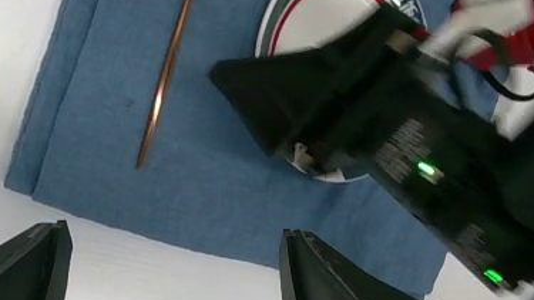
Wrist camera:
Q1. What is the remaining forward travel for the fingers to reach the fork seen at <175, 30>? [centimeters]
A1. ~26.8 centimeters

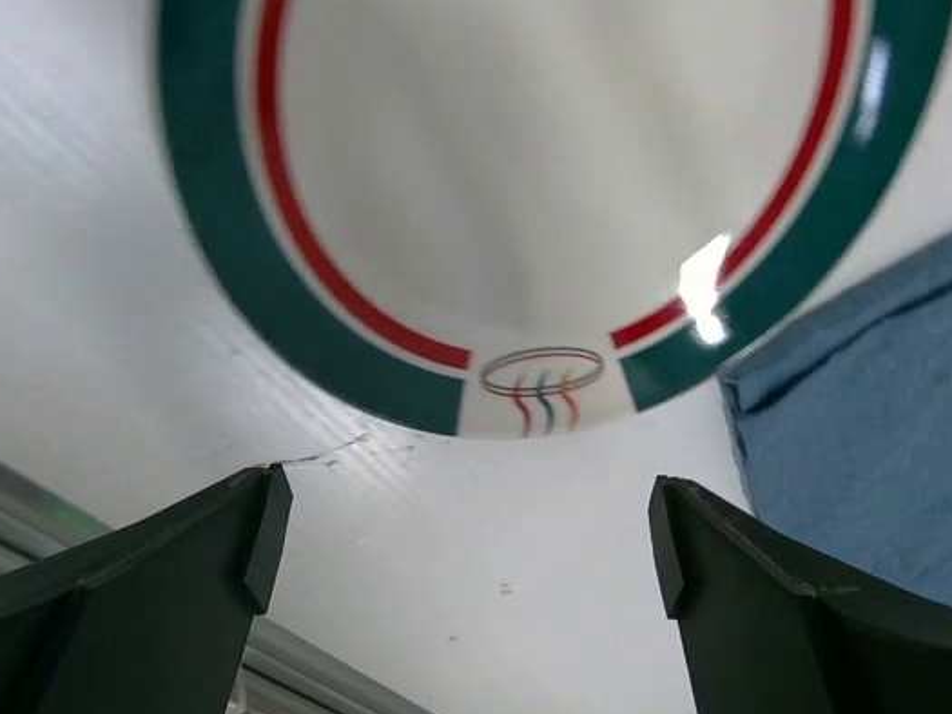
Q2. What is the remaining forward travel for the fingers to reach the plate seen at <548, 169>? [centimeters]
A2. ~9.6 centimeters

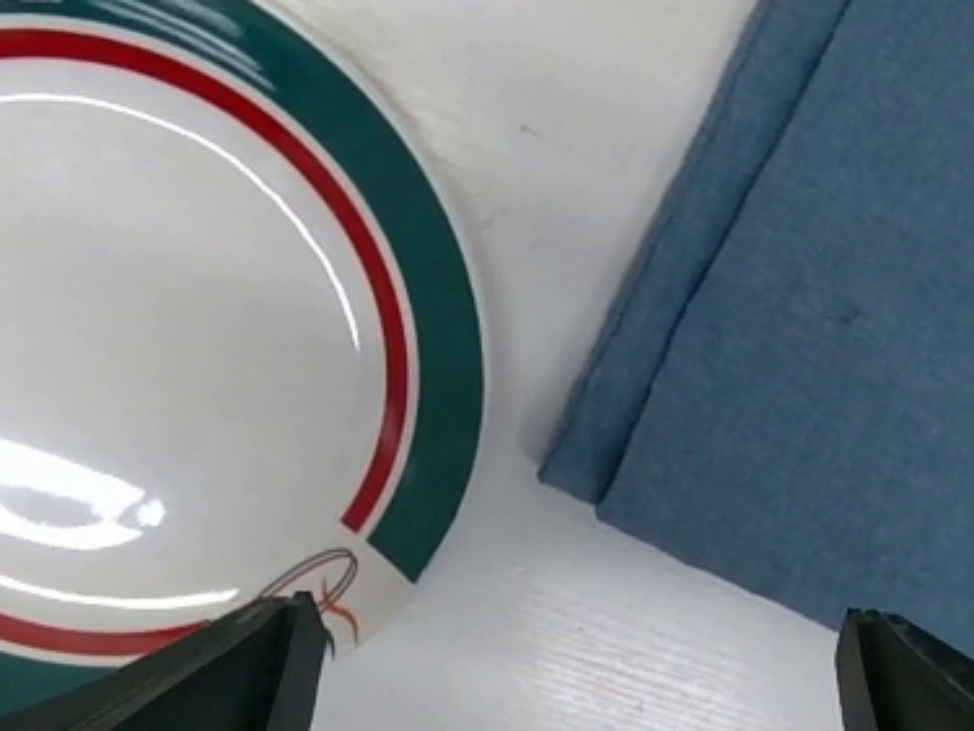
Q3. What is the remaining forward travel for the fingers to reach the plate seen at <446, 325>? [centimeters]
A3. ~12.6 centimeters

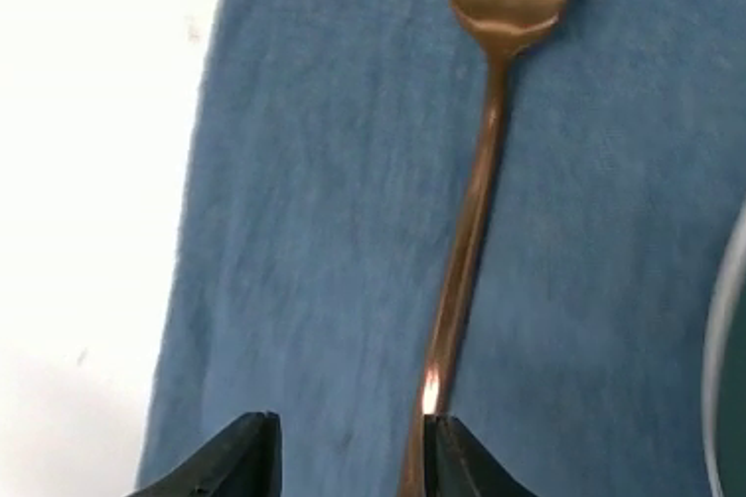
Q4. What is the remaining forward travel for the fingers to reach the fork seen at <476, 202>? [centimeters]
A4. ~6.4 centimeters

